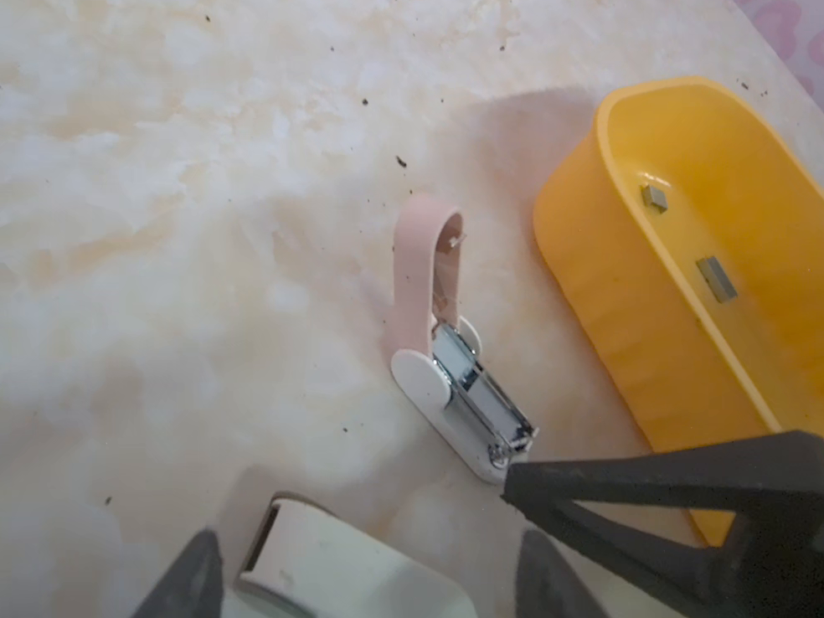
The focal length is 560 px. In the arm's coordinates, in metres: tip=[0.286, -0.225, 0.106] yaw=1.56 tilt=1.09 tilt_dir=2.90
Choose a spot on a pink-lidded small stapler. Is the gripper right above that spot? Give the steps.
Pink-lidded small stapler: at (440, 373)
Spot straight below the gripper: (250, 592)
Error right in the image ≈ 0.062 m
Error up in the image ≈ 0.065 m
Image right, in the arm's axes = (cos(yaw), sin(yaw)) = (cos(1.56), sin(1.56)) = (0.011, 1.000)
Image up, in the arm's axes = (-sin(yaw), cos(yaw)) = (-1.000, 0.011)
Move = error right × image right + error up × image up = 0.062 × (0.011, 1.000) + 0.065 × (-1.000, 0.011) = (-0.064, 0.063) m
New position = tip + move = (0.286, -0.225) + (-0.064, 0.063) = (0.222, -0.162) m
Distance to move = √((-0.064)² + 0.063²) = 0.090 m
Lined up (within 0.02 m)? 0.090 ≥ 0.02, so no
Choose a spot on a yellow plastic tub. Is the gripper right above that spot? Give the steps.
Yellow plastic tub: at (668, 352)
Spot straight below the gripper: (250, 592)
Error right in the image ≈ 0.161 m
Error up in the image ≈ 0.081 m
Image right, in the arm's axes = (cos(yaw), sin(yaw)) = (cos(1.56), sin(1.56)) = (0.011, 1.000)
Image up, in the arm's axes = (-sin(yaw), cos(yaw)) = (-1.000, 0.011)
Move = error right × image right + error up × image up = 0.161 × (0.011, 1.000) + 0.081 × (-1.000, 0.011) = (-0.079, 0.162) m
New position = tip + move = (0.286, -0.225) + (-0.079, 0.162) = (0.207, -0.063) m
Distance to move = √((-0.079)² + 0.162²) = 0.180 m
Lined up (within 0.02 m)? 0.180 ≥ 0.02, so no
